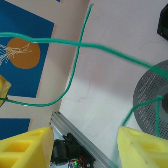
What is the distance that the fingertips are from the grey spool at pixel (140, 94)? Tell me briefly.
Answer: Looks like 29.5 centimetres.
